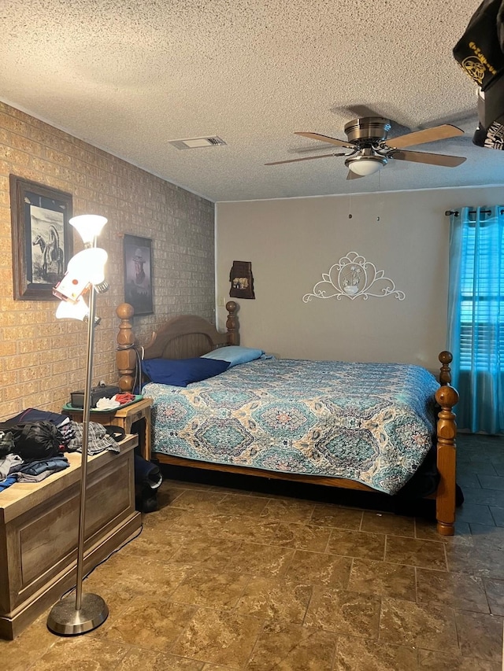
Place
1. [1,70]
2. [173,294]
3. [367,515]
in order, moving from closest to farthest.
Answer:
[1,70] → [367,515] → [173,294]

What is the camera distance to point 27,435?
2275mm

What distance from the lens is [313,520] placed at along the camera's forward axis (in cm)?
304

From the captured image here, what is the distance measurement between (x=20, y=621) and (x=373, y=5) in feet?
8.89

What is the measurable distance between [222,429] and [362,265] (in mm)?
2614

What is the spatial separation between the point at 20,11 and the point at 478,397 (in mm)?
4576

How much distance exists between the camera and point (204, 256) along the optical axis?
5.26m

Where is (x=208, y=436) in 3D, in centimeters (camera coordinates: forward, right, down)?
(333, -29, 68)

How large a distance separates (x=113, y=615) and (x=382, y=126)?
285cm

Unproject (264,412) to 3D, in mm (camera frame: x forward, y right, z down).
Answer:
(3211, 84, 497)

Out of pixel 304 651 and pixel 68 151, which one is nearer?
pixel 304 651

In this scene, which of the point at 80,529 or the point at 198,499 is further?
the point at 198,499

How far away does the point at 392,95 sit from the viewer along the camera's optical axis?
256 cm

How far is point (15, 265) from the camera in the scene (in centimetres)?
270

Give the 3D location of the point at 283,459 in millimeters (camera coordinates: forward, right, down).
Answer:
(3154, 197, 783)

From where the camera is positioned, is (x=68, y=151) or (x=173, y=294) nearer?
(x=68, y=151)

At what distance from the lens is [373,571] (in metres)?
2.47

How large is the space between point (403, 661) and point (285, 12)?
95.7 inches

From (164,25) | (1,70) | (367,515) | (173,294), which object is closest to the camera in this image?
(164,25)

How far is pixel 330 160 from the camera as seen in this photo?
3807 millimetres

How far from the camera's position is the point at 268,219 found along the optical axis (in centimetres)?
538

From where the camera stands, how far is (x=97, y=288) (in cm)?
206

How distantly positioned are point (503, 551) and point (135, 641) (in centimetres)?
193
